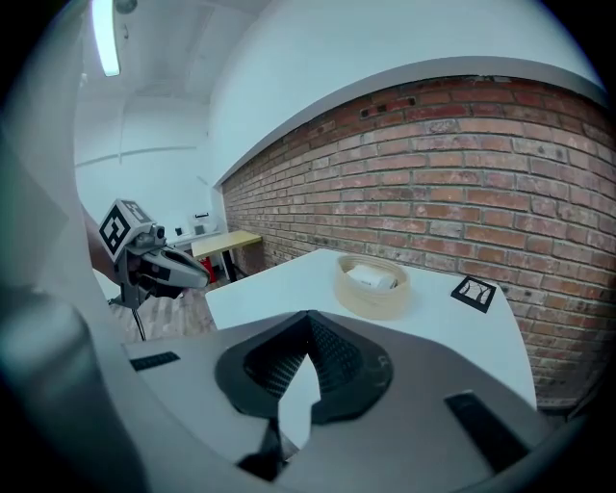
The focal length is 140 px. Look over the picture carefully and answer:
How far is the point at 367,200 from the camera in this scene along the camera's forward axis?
1.891ft

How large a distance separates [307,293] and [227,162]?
155.1 cm

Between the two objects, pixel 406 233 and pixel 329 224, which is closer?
pixel 406 233

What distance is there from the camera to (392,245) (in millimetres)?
543

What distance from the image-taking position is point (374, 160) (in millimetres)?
509

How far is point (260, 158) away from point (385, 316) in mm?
1316

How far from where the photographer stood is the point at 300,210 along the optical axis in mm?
881

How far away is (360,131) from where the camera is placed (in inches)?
20.10

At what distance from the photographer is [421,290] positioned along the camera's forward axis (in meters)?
0.359

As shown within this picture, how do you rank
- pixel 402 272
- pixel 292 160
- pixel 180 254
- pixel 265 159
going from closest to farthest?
pixel 180 254 < pixel 402 272 < pixel 292 160 < pixel 265 159

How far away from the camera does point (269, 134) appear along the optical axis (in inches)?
28.77

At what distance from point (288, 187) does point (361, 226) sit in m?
0.554

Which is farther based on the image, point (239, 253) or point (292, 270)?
point (239, 253)

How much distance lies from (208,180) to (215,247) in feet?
5.193

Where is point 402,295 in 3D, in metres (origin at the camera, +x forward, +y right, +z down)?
(0.265, 0.193, 0.108)

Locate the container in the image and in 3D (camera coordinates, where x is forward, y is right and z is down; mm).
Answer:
[372,286], at (277, 126, 88)

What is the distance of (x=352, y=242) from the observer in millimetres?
674

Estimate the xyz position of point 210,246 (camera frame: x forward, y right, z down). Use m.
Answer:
(1.193, -0.907, 0.026)
